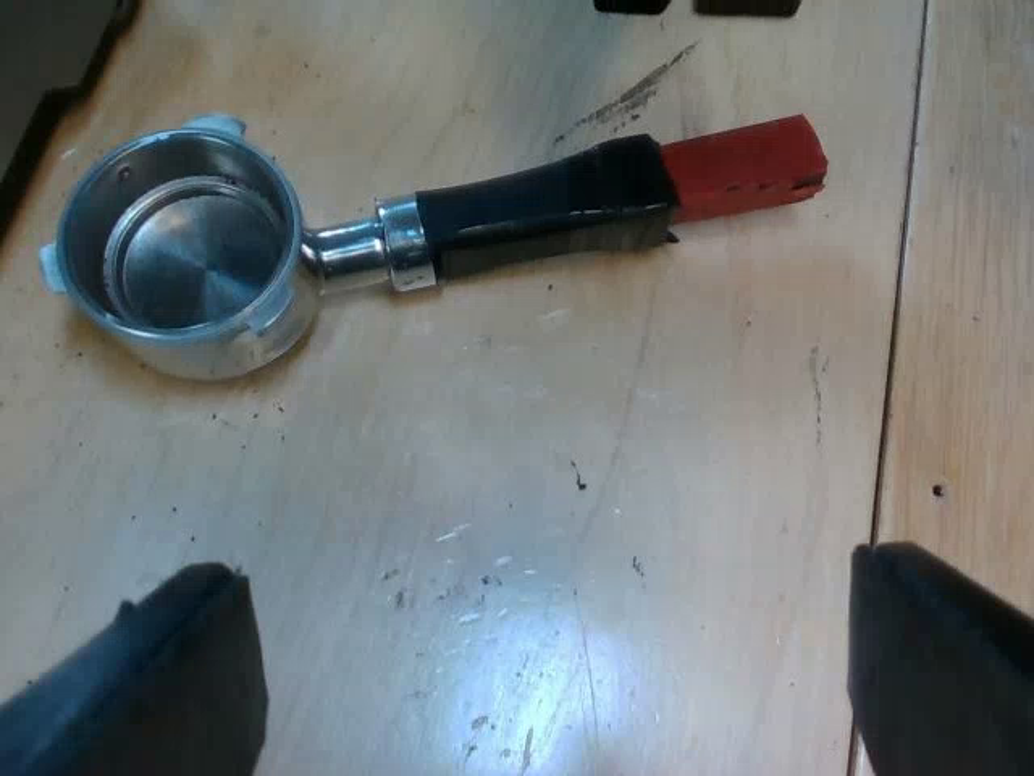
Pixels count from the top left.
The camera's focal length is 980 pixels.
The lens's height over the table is twenty-five centimetres.
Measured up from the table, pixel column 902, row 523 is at zero centimetres.
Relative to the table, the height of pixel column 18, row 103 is three centimetres.
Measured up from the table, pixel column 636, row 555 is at zero centimetres.
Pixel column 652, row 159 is three centimetres above the table.
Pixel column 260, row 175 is four centimetres above the table.
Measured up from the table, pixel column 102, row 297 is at three centimetres.
